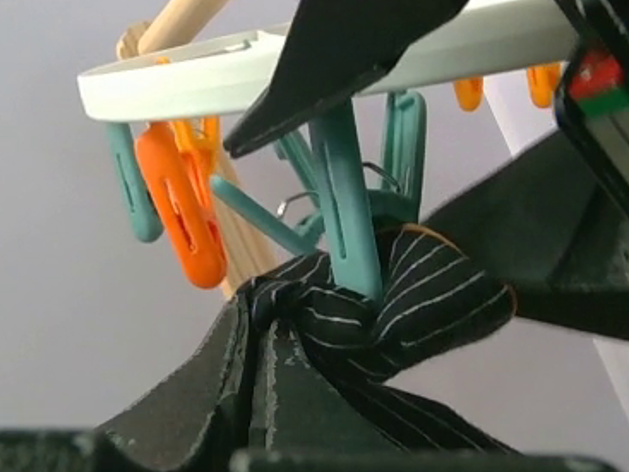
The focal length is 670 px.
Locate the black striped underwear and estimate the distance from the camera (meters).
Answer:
[403,313], 0.134 meters

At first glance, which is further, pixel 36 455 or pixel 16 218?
pixel 16 218

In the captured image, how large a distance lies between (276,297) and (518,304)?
0.051m

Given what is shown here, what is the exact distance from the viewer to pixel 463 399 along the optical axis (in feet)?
2.097

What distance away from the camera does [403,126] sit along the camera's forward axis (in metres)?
0.157

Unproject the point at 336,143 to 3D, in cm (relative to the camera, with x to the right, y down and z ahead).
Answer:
(0.5, -2.0, 14.5)

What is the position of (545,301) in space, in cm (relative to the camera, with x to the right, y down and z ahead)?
(4.7, 1.3, 13.7)

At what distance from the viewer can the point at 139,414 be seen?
8.4cm

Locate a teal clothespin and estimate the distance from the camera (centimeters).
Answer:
[343,191], 14.5 centimeters

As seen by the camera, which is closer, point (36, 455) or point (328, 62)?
point (36, 455)

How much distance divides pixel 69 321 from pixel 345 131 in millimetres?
451

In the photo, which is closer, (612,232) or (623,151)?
(623,151)

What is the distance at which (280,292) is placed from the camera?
13.5cm

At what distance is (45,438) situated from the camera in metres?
0.034

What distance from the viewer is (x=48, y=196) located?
532mm

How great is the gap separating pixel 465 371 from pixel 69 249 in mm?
375

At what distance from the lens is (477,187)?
0.173 m

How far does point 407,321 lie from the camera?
0.132 meters

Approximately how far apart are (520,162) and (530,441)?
0.557 m
